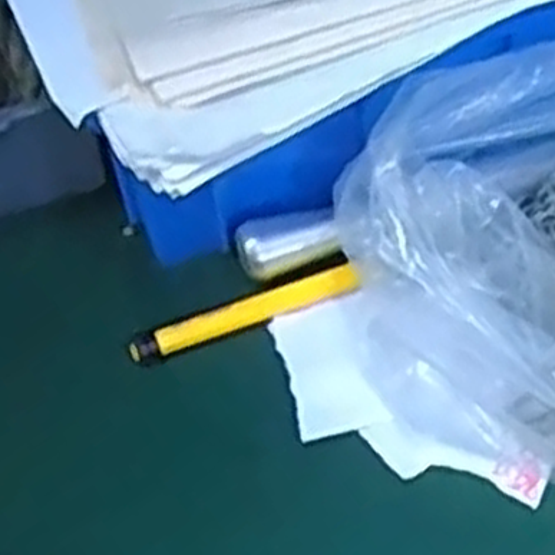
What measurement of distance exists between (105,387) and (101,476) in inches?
1.17

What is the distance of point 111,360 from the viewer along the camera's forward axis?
373 millimetres

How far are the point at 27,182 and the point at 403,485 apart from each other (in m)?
0.183

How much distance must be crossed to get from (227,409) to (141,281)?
0.057 meters

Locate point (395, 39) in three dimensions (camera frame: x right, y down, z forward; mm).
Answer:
(34, -69, 309)

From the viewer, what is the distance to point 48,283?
0.390 metres

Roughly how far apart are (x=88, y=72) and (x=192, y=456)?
0.418 ft

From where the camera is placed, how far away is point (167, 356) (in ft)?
1.223

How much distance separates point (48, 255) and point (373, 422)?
0.133 metres

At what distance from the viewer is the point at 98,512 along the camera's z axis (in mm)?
358

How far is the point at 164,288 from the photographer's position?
38.3 centimetres

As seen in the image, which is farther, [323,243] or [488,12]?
[323,243]

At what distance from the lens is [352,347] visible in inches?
14.54

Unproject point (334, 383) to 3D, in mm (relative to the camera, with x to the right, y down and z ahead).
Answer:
(19, 35, 362)

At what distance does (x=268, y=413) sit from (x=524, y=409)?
83 mm

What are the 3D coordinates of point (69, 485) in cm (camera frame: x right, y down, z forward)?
(-6.8, 6.8, 36.1)

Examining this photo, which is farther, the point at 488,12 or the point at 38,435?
the point at 38,435

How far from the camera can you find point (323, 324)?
0.377 m

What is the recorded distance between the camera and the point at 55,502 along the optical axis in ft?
1.180

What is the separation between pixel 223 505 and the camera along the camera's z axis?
1.144ft
